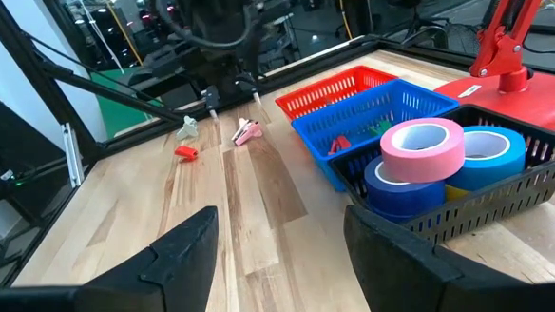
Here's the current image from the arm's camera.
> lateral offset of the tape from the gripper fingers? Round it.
Right by 13 cm
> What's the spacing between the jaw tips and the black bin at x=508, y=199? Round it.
21 cm
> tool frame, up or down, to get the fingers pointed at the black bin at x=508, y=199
Down
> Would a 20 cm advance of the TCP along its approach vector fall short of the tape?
No
